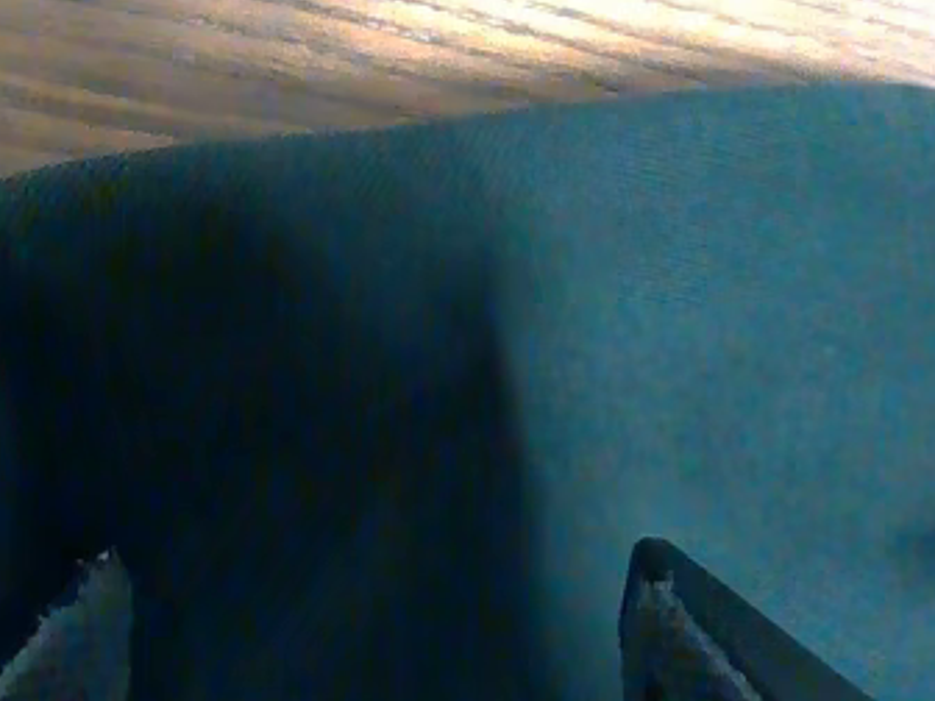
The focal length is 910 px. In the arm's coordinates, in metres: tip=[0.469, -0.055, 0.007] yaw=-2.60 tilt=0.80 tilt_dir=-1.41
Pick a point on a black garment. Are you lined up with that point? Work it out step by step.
Black garment: pixel (811, 329)
Where the gripper would land, going straight down: (297, 579)
Error right in the image ≈ 0.086 m
Error up in the image ≈ 0.038 m
Image right, in the arm's axes = (cos(yaw), sin(yaw)) = (cos(-2.60), sin(-2.60)) = (-0.857, -0.516)
Image up, in the arm's axes = (-sin(yaw), cos(yaw)) = (0.516, -0.857)
Move = error right × image right + error up × image up = 0.086 × (-0.857, -0.516) + 0.038 × (0.516, -0.857) = (-0.054, -0.077) m
Target = tip + move = (0.469, -0.055) + (-0.054, -0.077) = (0.415, -0.132) m
Length of the move = √((-0.054)² + (-0.077)²) = 0.094 m
Lined up (within 0.02 m)? 0.094 ≥ 0.02, so no
